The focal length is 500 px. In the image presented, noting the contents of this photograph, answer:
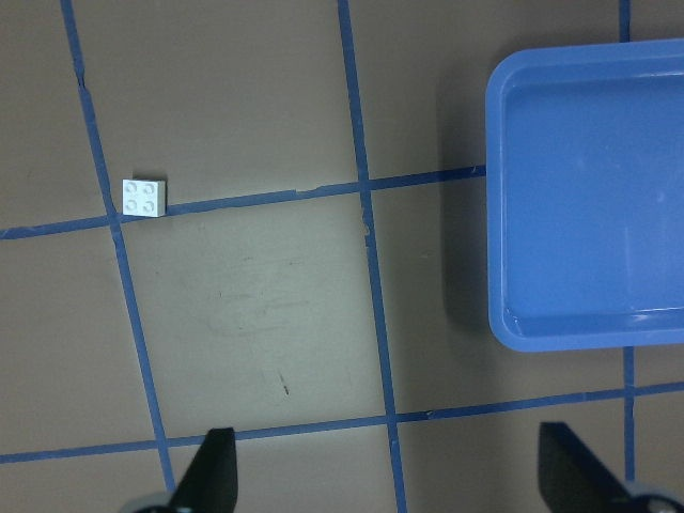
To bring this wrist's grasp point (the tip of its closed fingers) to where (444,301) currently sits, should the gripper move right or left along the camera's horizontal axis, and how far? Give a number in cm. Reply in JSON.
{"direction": "right", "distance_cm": 8.4}

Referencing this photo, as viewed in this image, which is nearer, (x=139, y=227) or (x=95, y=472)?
(x=139, y=227)

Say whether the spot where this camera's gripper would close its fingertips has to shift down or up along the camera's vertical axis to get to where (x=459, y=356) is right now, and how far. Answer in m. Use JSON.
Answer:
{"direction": "down", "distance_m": 0.040}

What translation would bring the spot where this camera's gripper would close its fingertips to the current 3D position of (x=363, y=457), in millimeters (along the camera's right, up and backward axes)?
(7, -151, -358)

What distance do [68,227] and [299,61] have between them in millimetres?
268

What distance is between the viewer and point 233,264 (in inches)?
18.77

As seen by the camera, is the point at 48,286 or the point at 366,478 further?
the point at 366,478

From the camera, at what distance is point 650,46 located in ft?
1.315

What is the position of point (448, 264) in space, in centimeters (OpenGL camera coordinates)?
(9.9, -0.6, -47.3)

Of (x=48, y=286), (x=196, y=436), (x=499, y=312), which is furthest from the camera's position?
(x=196, y=436)

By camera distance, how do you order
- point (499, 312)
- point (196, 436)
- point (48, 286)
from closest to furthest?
1. point (499, 312)
2. point (48, 286)
3. point (196, 436)

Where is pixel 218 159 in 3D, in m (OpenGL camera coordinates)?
(-0.116, 0.091, -0.456)

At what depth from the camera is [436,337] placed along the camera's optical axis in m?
0.488

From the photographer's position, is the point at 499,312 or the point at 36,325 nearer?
the point at 499,312

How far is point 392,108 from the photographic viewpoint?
44.4 centimetres

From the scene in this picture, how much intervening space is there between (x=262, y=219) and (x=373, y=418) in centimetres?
23.1

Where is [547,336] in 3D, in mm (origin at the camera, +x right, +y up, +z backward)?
(187, -72, -457)

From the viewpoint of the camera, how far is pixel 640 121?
0.442m

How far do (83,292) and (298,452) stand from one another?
27.0cm

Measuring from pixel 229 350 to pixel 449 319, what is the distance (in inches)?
8.67

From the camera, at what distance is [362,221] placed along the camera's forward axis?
0.466m

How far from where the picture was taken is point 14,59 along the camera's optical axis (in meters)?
0.440

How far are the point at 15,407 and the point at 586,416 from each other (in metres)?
0.587

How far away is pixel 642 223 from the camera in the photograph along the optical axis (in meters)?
0.461

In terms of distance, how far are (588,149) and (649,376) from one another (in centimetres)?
23.7

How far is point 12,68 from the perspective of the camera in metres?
0.442

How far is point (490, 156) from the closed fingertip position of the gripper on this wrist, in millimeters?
320
